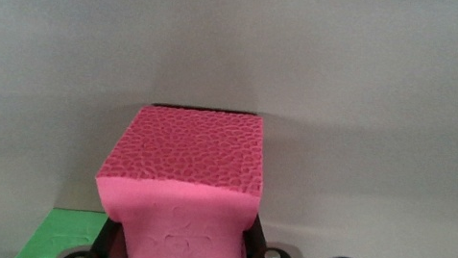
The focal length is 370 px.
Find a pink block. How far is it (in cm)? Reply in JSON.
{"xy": [180, 178], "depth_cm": 12.7}
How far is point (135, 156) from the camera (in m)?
0.140
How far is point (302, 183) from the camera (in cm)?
19.4
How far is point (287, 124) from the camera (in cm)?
18.3
